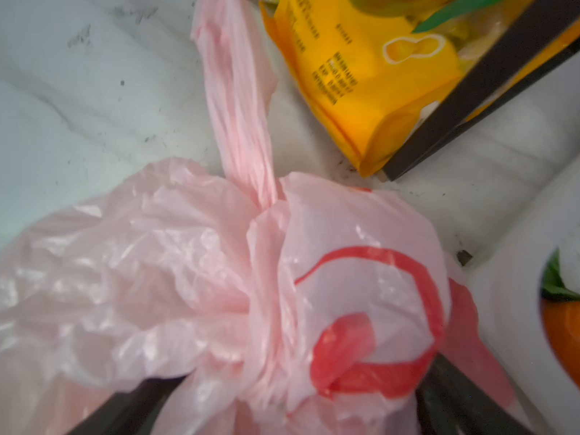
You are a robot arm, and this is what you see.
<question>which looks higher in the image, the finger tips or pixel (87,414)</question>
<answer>The finger tips.</answer>
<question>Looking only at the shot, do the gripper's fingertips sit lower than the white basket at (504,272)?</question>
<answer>Yes.</answer>
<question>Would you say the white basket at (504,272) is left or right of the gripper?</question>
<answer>Right.</answer>
